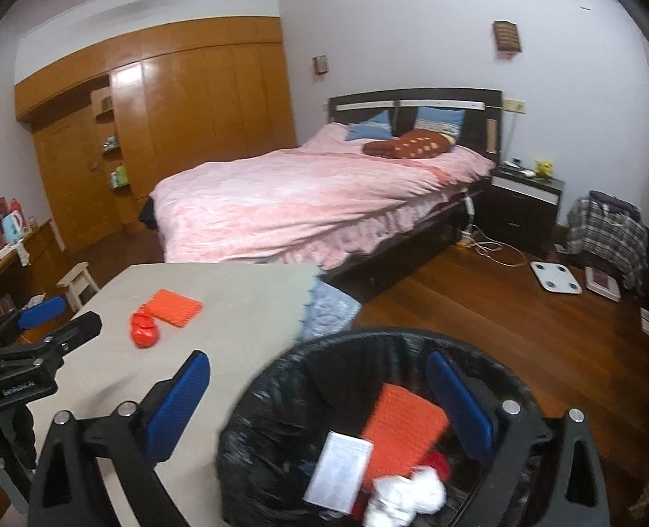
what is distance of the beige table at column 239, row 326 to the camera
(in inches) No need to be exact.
16

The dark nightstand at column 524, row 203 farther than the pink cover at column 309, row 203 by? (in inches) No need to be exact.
14

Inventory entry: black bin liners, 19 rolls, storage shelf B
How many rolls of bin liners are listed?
The entry lists 19 rolls.

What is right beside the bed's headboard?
a dark nightstand

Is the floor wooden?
Yes, the floor looks like brown wood.

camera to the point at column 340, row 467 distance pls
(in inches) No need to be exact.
10

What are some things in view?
bed, pillows, nightstand, stool, trash bin

